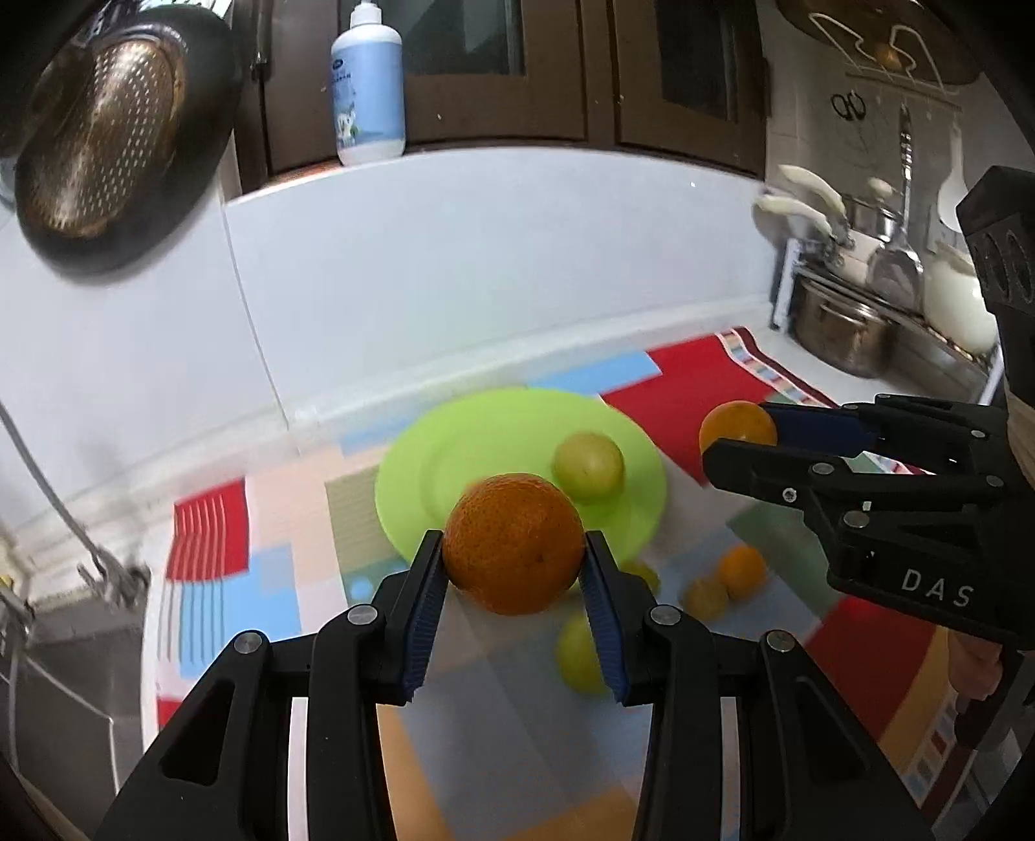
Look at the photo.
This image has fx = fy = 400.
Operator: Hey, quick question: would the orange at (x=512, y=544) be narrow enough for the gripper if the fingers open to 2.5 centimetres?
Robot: Nope
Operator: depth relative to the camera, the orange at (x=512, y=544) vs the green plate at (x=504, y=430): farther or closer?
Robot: closer
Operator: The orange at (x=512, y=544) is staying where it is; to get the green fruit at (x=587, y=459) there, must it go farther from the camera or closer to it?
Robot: closer
